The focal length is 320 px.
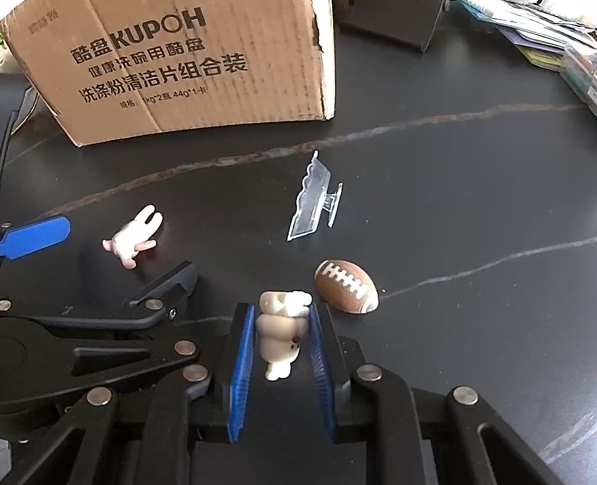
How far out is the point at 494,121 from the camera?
0.191 meters

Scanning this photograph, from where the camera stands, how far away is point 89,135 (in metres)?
0.223

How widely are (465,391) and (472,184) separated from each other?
5.44 inches

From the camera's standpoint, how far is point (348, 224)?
16.7 cm

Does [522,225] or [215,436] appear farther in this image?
[522,225]

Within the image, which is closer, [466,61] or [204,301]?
[204,301]

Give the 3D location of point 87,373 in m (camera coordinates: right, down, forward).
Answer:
(-0.067, 0.044, 0.080)

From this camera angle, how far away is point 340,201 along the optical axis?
17.5 cm

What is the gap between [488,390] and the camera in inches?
4.56

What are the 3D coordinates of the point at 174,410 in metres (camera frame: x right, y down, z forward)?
(-0.028, 0.039, 0.062)

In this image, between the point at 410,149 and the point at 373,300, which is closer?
the point at 373,300

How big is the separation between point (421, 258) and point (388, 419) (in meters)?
0.105

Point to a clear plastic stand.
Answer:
(310, 206)

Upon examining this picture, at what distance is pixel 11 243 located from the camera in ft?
0.378

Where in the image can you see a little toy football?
(347, 286)

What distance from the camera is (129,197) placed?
201 millimetres

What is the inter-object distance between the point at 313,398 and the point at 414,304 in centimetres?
6.3

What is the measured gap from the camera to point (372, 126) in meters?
0.200

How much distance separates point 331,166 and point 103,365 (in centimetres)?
15.9

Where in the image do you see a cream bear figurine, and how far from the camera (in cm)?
[279, 330], 11.3 cm
